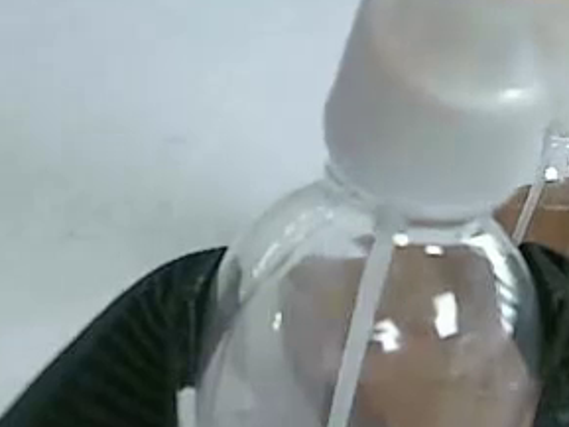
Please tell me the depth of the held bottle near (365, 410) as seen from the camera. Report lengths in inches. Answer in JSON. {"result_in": 4.4}
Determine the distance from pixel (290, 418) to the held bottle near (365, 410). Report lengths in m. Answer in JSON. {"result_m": 0.010}
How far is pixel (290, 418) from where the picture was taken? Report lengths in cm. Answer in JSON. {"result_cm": 11.5}
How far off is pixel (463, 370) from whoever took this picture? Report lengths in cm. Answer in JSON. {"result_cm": 11.0}
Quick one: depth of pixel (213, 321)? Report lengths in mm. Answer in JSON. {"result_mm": 118}
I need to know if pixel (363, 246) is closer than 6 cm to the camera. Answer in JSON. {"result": false}
